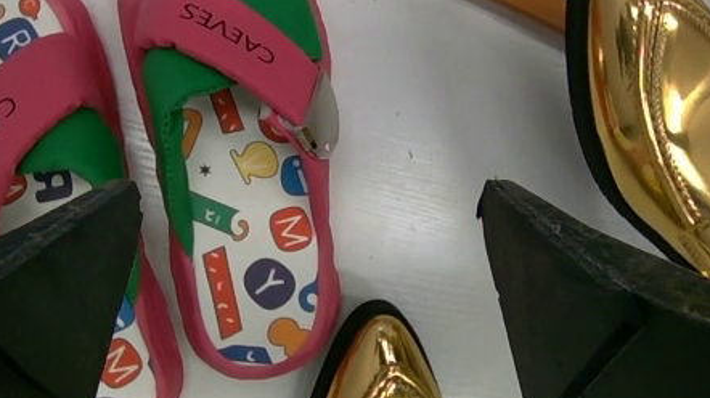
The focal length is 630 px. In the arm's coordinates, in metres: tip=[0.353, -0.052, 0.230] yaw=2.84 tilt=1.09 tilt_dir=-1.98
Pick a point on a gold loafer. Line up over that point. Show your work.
Gold loafer: pixel (702, 154)
Spot straight below the gripper: (252, 219)
Gap right in the picture ≈ 0.182 m
Gap up in the picture ≈ 0.023 m
Picture right, in the arm's axes = (cos(yaw), sin(yaw)) = (cos(2.84), sin(2.84)) = (-0.955, 0.297)
Picture up, in the arm's axes = (-sin(yaw), cos(yaw)) = (-0.297, -0.955)
Move = gap right × picture right + gap up × picture up = 0.182 × (-0.955, 0.297) + 0.023 × (-0.297, -0.955) = (-0.181, 0.032) m
Goal = tip + move = (0.353, -0.052) + (-0.181, 0.032) = (0.172, -0.020) m
Distance to move = √((-0.181)² + 0.032²) = 0.184 m
Lined up before the move (within 0.02 m)? 0.184 ≥ 0.02, so no
